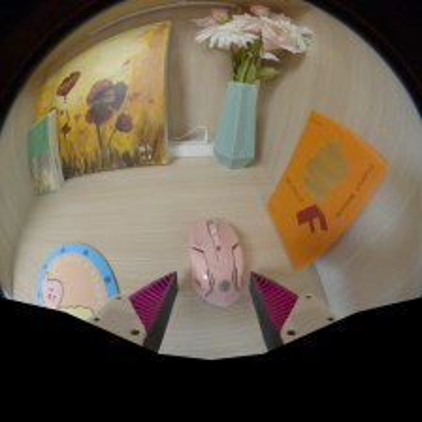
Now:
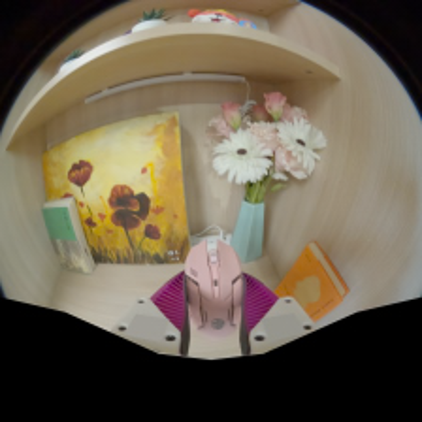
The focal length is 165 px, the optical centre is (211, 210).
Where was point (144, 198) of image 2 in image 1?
[121, 87]
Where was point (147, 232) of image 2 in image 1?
[119, 124]
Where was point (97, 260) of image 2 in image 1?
[66, 175]
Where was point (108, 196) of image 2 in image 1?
[87, 94]
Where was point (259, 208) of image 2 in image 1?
[248, 90]
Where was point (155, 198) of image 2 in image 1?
[132, 85]
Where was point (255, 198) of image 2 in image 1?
[243, 77]
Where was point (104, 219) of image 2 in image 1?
[79, 119]
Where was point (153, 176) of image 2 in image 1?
[135, 65]
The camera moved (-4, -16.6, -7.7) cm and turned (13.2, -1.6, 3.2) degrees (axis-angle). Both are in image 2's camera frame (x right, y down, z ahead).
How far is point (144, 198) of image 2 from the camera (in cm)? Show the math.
In image 1: (121, 87)
Lens distortion: too large to triangulate
Depth by eye ≈ 37.2 cm
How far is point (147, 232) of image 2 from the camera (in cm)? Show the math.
In image 1: (119, 124)
Lens distortion: too large to triangulate
Depth by eye ≈ 40.5 cm
